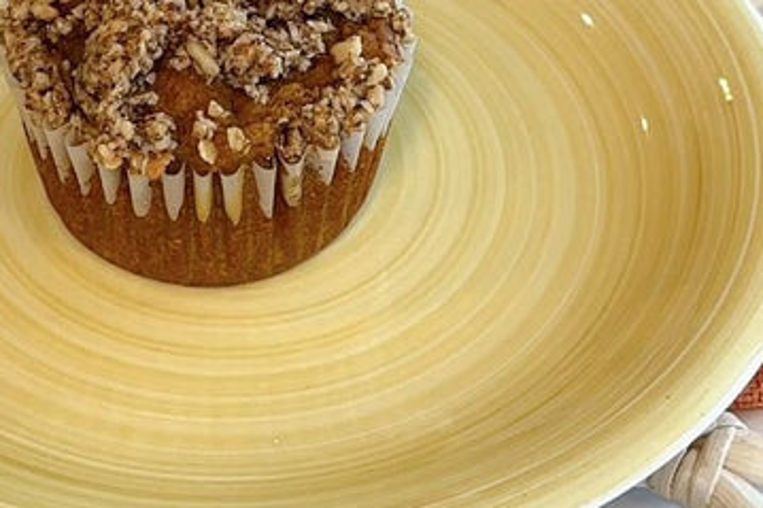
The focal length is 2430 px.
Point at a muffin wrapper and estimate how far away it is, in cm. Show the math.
Location: (211, 202)
Opposite edges: (54, 207), (364, 194)
Size in pixels = √((364 − 54)² + (207 − 194)²) = 310 px
Real size ≈ 5.2 cm
Depth = focal length × real size / size in pixels = 2430 × 5.2 / 310 = 40.8 cm
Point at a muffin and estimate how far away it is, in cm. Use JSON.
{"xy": [209, 69], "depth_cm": 39.3}
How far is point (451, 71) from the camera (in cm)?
44.9
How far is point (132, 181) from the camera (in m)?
0.396
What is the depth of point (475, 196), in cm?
42.7
